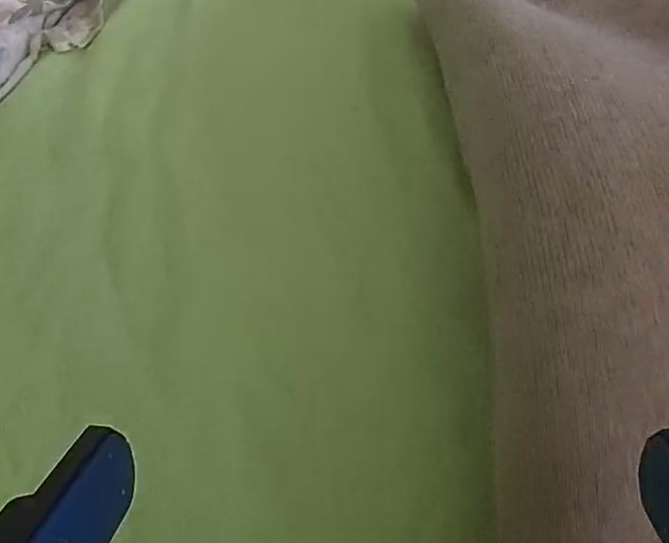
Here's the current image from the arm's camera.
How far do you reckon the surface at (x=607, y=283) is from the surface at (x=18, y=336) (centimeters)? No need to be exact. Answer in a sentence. A string stretched from the surface at (x=607, y=283) to the surface at (x=18, y=336) would measure 21 cm.
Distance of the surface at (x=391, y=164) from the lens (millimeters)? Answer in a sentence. The z-distance from the camera to the surface at (x=391, y=164) is 252 mm.
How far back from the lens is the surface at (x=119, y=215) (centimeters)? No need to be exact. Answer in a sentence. Measured from the camera, the surface at (x=119, y=215) is 26 cm away.
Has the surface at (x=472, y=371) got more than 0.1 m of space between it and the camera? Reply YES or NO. YES.
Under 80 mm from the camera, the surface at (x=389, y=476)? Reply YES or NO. NO.
